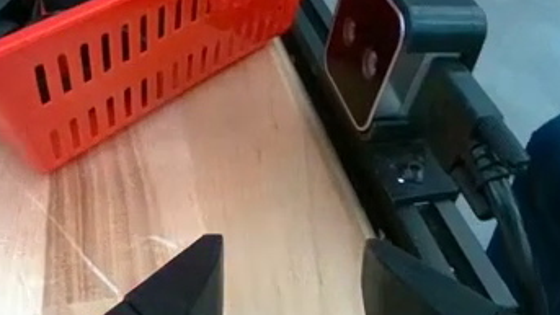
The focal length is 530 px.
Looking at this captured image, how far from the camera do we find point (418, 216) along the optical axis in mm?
177

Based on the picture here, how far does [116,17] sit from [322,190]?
91 mm

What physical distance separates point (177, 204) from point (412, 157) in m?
0.083

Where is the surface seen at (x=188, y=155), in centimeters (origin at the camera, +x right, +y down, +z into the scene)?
(-3.5, -0.1, 19.7)

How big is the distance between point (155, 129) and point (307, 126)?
0.199 ft

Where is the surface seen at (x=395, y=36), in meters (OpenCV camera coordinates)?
(0.034, -0.036, 0.160)

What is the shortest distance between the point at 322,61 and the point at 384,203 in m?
0.077

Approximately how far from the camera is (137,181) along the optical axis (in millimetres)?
184

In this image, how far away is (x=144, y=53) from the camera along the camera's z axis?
17.7 centimetres

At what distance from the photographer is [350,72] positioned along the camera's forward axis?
7.44 inches

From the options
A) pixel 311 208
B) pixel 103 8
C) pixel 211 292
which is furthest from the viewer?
pixel 311 208

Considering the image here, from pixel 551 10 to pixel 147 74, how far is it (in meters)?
1.692

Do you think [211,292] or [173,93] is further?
[173,93]

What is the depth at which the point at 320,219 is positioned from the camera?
182 millimetres

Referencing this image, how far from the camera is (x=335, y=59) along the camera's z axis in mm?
199

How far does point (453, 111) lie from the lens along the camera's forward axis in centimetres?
15.9

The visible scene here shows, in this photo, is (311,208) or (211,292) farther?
(311,208)

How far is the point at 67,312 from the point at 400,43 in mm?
124

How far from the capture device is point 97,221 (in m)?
0.170

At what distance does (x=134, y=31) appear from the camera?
16.6 centimetres

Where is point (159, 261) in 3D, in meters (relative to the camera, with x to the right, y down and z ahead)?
(-0.038, 0.033, 0.162)

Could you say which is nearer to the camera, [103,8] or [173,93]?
[103,8]

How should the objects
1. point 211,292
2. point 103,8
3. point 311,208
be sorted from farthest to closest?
point 311,208
point 103,8
point 211,292
